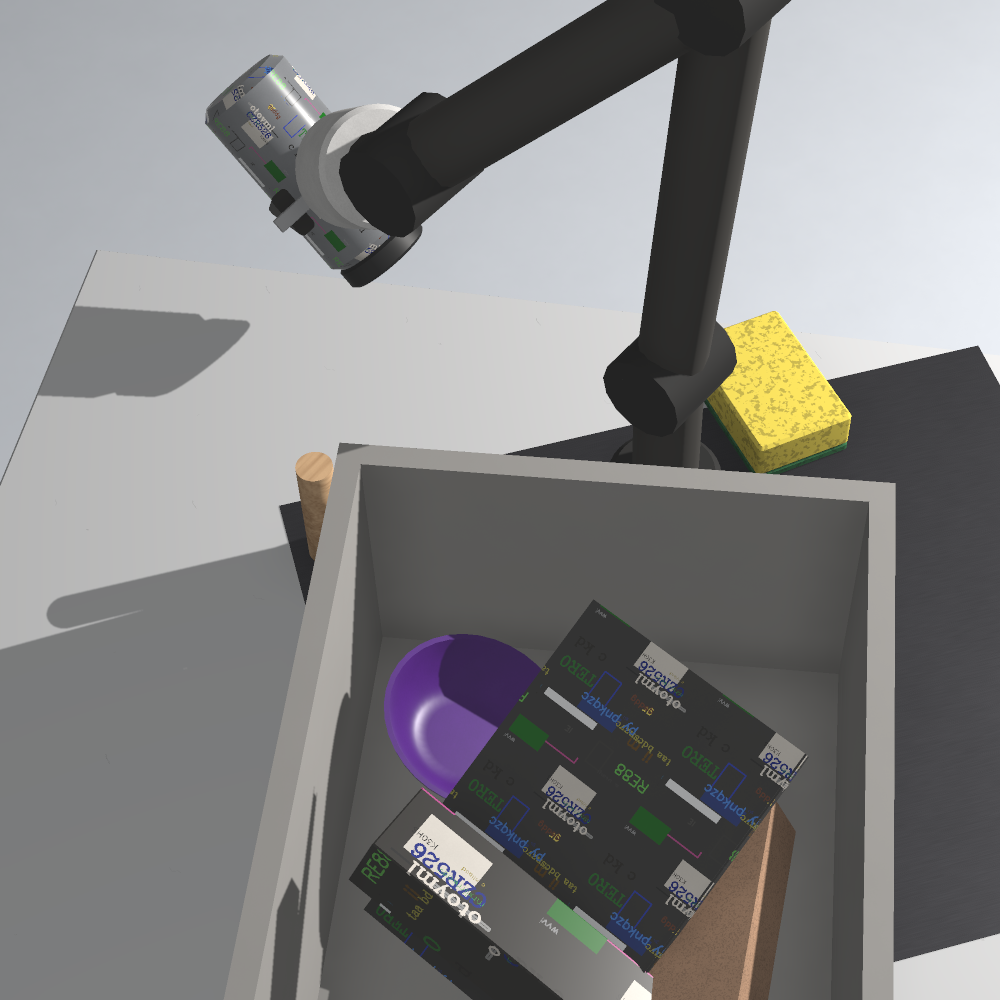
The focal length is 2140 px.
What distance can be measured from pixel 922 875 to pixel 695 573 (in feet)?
0.684

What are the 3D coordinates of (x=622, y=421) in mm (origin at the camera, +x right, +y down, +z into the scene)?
(80, -51, 1388)

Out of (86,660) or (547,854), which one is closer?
(547,854)

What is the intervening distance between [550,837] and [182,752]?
295 millimetres

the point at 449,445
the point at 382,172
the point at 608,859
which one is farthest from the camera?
the point at 449,445

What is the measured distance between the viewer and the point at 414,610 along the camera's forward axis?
126.0cm

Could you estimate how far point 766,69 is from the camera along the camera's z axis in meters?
2.589

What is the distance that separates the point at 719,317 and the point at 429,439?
1.016m

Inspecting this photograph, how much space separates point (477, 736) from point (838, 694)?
227 millimetres

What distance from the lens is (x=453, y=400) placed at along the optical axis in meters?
1.403

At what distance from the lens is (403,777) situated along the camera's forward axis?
1.227 metres

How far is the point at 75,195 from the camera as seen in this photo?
2490mm

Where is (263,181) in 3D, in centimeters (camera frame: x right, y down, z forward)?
(-14.9, -20.1, 134.5)

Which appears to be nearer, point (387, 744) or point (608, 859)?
point (608, 859)

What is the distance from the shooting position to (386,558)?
1221 mm

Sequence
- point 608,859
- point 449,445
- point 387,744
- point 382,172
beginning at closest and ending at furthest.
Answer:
point 608,859 → point 382,172 → point 387,744 → point 449,445

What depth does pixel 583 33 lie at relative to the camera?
103.0 centimetres

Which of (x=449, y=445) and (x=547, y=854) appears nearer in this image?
(x=547, y=854)

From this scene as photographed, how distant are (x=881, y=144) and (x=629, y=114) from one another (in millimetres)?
299

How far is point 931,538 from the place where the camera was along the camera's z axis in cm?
132.3

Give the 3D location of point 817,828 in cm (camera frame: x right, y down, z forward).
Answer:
(17.8, 18.4, 119.9)

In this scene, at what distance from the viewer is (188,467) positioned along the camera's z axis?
1375mm

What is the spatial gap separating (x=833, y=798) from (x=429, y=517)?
0.279 meters
